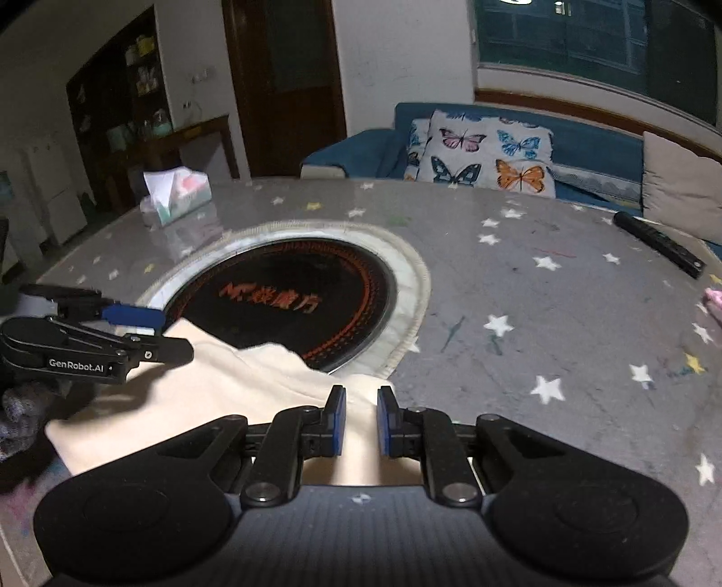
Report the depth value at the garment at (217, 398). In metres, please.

about 0.185 metres

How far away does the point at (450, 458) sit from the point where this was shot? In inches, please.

about 2.7 inches

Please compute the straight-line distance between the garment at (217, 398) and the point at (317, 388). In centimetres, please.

about 6.3 centimetres

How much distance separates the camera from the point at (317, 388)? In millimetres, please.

about 181 millimetres

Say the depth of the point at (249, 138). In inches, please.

about 84.9 inches

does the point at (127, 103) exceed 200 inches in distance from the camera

nope

